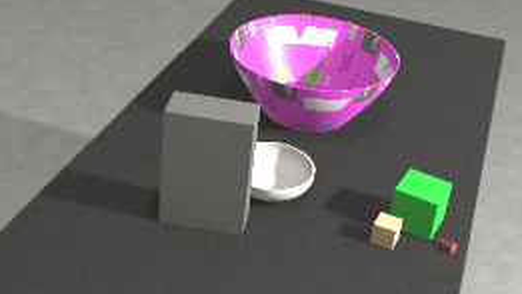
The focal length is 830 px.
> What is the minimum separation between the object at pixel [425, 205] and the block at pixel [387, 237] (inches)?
approx. 0.6 inches
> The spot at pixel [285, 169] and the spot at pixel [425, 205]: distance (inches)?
approx. 8.0 inches
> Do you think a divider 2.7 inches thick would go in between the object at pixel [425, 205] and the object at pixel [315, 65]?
yes
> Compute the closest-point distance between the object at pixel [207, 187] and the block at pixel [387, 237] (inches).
approx. 6.1 inches
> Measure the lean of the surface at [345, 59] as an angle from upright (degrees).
approx. 31 deg
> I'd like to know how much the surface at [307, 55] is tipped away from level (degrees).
approx. 57 deg
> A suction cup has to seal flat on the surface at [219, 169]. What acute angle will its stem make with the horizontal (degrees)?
approx. 0 deg
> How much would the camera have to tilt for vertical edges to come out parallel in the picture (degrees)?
approx. 33 deg
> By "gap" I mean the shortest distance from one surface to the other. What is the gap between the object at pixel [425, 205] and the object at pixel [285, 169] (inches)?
approx. 4.2 inches
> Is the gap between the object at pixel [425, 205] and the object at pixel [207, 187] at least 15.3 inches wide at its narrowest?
no
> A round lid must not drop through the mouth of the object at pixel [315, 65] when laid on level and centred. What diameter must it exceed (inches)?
approx. 9.9 inches
